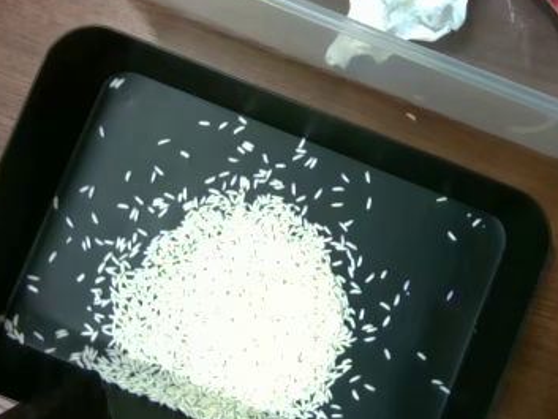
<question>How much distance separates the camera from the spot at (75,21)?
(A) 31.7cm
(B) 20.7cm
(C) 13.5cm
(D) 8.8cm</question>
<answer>(A)</answer>
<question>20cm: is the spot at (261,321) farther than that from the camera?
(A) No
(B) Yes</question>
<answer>(B)</answer>
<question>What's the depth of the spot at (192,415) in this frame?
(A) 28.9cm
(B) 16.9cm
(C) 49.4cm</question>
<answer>(A)</answer>
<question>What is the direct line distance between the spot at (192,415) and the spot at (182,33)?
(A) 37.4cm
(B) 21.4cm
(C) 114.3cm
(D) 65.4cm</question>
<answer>(B)</answer>
